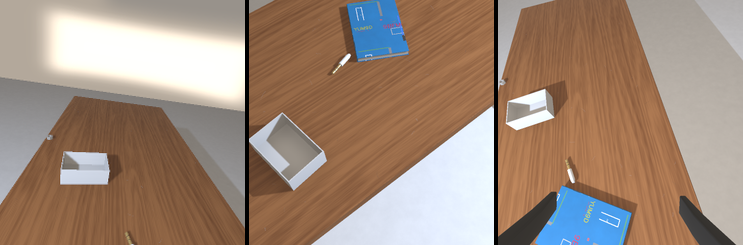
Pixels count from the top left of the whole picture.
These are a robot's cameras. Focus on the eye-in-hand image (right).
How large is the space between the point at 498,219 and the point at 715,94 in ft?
5.593

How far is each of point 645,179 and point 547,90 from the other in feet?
1.498

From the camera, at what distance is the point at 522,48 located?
28.95 inches

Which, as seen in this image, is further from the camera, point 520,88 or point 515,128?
point 520,88

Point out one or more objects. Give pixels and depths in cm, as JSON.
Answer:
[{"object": "book", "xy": [584, 221], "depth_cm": 35.6}, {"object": "plug", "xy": [570, 172], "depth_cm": 41.7}, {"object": "tray", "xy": [529, 108], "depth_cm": 55.2}, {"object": "nut", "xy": [502, 82], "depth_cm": 62.8}]

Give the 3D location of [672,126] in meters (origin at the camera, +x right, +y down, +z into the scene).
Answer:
(0.462, 0.033, 1.430)

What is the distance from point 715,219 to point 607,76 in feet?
3.797

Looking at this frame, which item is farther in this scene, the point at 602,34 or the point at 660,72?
the point at 660,72

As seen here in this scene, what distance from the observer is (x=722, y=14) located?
6.730 ft

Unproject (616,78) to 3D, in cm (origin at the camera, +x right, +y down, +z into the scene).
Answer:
(-1.4, -15.1, 56.3)

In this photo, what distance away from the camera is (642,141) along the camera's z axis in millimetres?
440

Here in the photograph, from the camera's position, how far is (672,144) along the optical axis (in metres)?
0.423

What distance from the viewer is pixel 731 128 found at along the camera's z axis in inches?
52.96

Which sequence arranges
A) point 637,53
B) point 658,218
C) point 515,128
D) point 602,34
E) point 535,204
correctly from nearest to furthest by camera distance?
point 658,218 < point 535,204 < point 515,128 < point 637,53 < point 602,34

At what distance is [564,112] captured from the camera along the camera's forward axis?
52.7cm

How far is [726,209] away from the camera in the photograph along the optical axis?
1088 millimetres

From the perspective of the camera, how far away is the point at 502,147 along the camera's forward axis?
0.497 metres

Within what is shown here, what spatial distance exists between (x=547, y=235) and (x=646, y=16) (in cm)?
264.3
